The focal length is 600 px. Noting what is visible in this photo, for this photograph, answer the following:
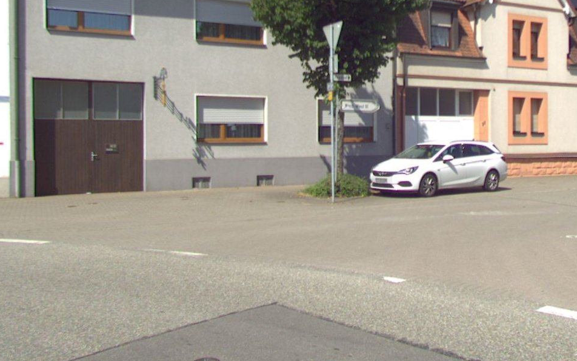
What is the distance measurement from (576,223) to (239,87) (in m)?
11.8

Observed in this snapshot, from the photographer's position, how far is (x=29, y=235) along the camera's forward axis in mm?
10797

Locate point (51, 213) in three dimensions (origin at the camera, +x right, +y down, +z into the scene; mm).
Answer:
(-5005, 663, 13636)

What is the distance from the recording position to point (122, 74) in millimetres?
17885

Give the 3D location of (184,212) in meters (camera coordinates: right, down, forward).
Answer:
(-2.17, 0.64, 13.32)

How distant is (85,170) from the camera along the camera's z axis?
18022 millimetres

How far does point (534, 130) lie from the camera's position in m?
23.9

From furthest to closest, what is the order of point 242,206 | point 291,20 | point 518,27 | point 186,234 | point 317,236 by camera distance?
point 518,27
point 291,20
point 242,206
point 186,234
point 317,236

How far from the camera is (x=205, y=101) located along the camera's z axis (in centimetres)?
1899

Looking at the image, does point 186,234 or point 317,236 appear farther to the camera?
point 186,234

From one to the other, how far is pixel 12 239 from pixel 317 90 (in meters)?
12.0

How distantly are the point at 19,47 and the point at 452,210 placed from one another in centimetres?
1225

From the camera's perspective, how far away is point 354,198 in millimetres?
15327

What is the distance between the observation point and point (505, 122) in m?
23.0

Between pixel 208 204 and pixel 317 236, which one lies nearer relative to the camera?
pixel 317 236

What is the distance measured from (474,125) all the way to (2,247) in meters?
18.0

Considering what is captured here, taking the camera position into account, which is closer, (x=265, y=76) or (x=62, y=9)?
(x=62, y=9)

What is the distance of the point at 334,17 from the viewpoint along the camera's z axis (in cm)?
1590

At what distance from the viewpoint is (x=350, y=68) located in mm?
16295

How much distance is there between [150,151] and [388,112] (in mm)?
8240

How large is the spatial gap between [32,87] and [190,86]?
4228 mm

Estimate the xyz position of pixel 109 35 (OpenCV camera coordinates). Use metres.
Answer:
(-5.05, -4.04, 17.75)

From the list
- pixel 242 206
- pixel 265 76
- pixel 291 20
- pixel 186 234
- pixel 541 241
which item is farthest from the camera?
pixel 265 76
